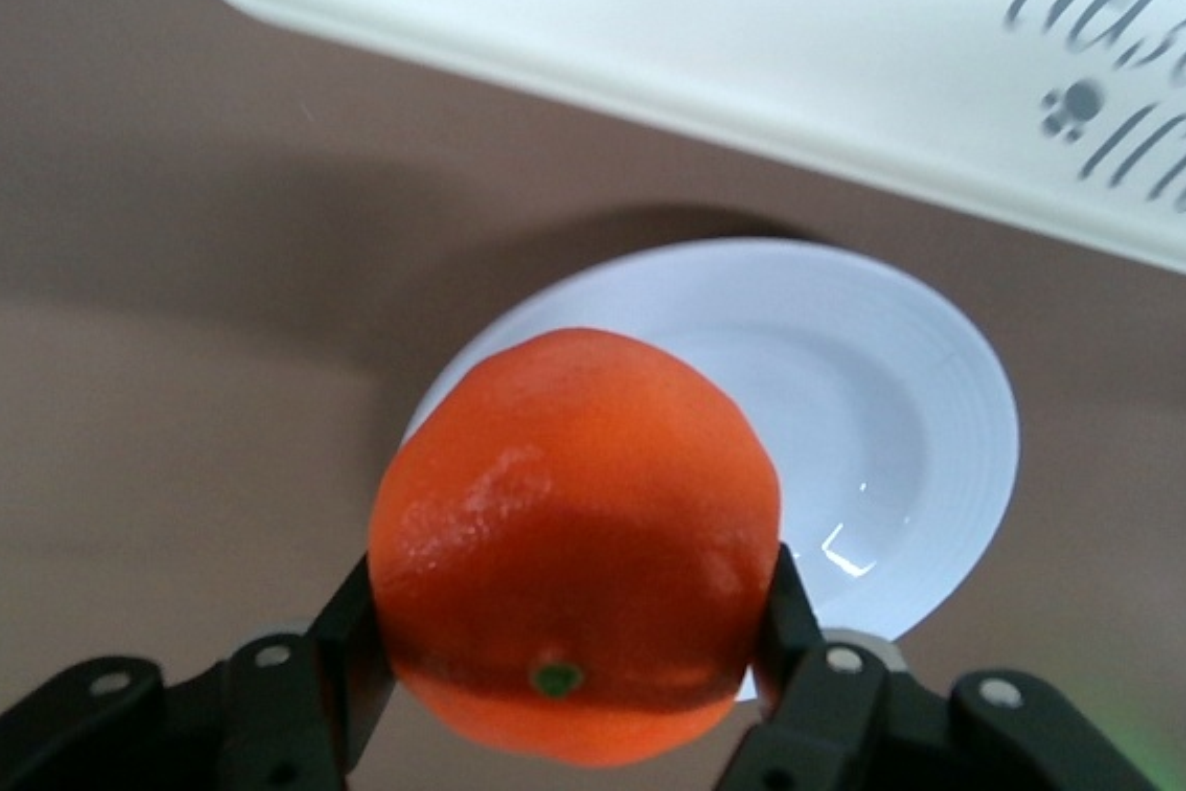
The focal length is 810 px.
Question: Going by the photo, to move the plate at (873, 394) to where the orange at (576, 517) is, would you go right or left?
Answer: Left.

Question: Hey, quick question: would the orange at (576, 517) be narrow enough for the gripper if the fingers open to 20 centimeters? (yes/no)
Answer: Yes.

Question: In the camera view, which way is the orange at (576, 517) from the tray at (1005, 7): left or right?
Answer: Left.

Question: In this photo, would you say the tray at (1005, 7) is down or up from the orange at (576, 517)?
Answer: Up.

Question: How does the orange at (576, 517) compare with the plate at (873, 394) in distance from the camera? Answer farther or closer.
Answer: Closer.

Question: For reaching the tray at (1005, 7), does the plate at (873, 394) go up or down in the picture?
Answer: Up.

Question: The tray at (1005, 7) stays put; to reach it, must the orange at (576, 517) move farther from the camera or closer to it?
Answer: Farther.

